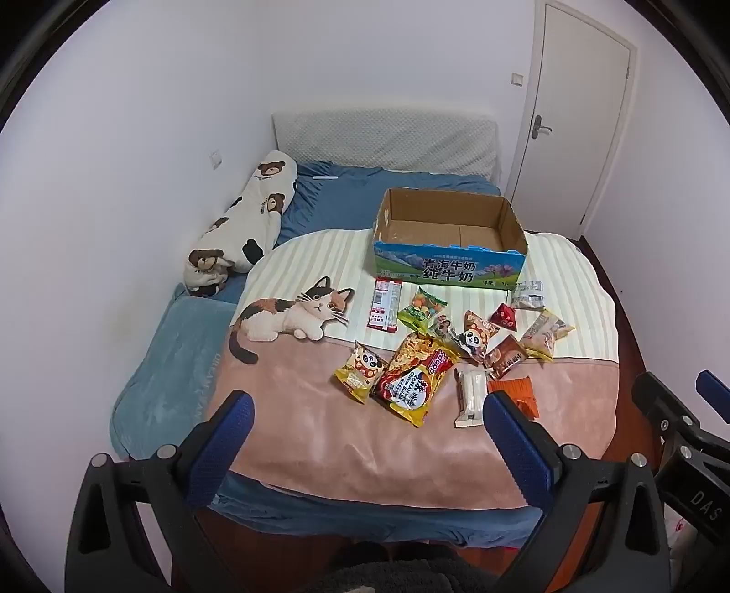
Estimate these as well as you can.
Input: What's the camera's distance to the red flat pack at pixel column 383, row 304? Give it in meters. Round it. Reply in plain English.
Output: The distance from the camera to the red flat pack at pixel column 383, row 304 is 0.59 meters.
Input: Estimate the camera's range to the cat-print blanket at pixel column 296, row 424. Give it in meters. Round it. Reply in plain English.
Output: From the lens, the cat-print blanket at pixel column 296, row 424 is about 0.46 meters away.
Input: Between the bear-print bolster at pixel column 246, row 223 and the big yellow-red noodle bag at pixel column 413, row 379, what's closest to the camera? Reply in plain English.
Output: Between the bear-print bolster at pixel column 246, row 223 and the big yellow-red noodle bag at pixel column 413, row 379, the lens is nearest to the big yellow-red noodle bag.
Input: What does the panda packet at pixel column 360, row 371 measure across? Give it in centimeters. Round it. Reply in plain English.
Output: Edge to edge, the panda packet at pixel column 360, row 371 spans 7 centimeters.
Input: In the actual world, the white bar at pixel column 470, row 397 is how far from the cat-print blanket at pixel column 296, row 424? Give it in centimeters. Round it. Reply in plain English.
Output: The direct distance between the white bar at pixel column 470, row 397 and the cat-print blanket at pixel column 296, row 424 works out to 31 centimeters.
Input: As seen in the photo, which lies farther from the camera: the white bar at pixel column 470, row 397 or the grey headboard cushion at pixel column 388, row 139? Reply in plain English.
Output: Checking the white bar at pixel column 470, row 397 against the grey headboard cushion at pixel column 388, row 139, the farther from the camera turns out to be the grey headboard cushion.
